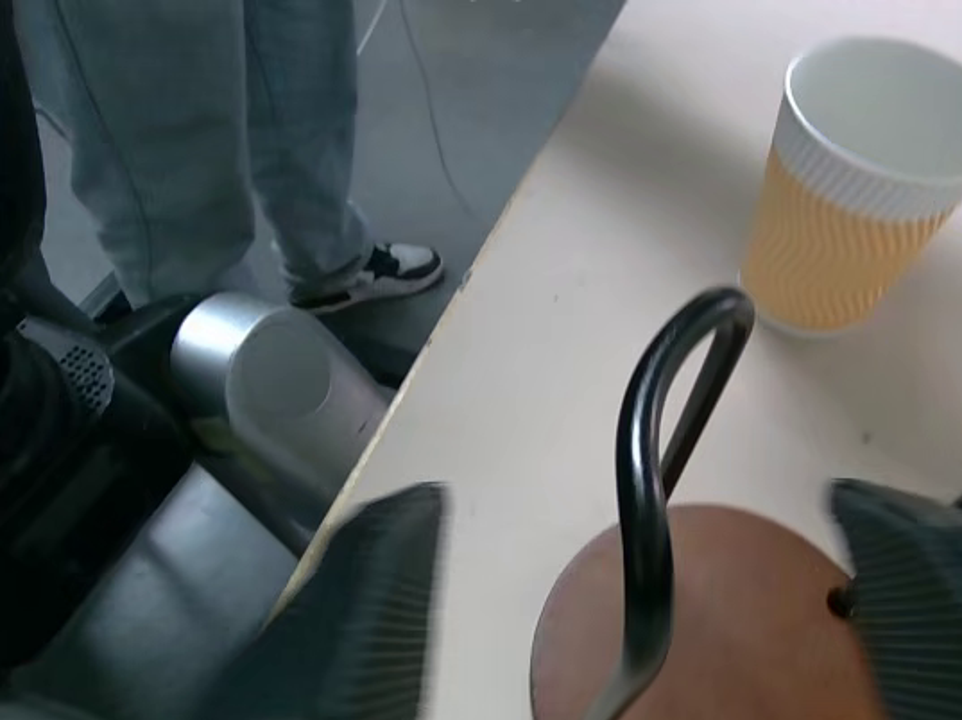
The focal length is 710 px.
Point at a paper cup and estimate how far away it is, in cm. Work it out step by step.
Location: (885, 135)
Endpoints: (778, 118), (924, 242)
Span in pixels = sqrt((924 - 778)^2 + (242 - 118)^2) = 192 px
True span ≈ 6.3 cm
Distance from the camera = focal length * true span / span in pixels = 710 * 6.3 / 192 = 23.3 cm
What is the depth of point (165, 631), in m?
0.954
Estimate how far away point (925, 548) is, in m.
0.077
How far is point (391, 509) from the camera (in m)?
0.090
